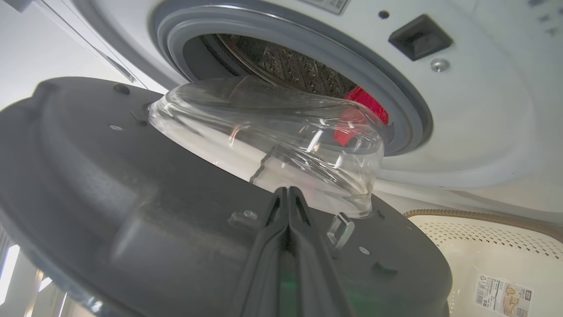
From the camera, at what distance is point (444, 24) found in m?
0.083

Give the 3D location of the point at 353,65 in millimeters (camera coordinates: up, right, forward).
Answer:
(57, 44, 131)

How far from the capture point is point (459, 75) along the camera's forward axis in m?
0.105

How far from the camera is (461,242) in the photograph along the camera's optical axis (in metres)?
0.371

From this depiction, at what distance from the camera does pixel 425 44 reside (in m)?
0.097

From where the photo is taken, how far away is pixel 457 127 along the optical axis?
0.149 meters

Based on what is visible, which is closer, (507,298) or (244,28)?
(244,28)

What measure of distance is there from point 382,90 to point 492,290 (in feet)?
1.593

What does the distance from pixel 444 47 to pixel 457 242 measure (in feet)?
1.385

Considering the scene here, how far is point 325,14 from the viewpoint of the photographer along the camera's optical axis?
0.107 meters

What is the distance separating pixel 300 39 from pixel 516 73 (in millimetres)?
106

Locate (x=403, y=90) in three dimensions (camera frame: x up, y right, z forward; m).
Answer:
(0.043, 0.077, 0.135)

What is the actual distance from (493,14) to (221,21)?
14.7cm

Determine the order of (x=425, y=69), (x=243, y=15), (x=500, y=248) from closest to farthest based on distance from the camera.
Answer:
(x=425, y=69)
(x=243, y=15)
(x=500, y=248)

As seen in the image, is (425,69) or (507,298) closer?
(425,69)

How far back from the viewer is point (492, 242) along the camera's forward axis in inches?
12.84

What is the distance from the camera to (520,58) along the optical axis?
8.0 cm
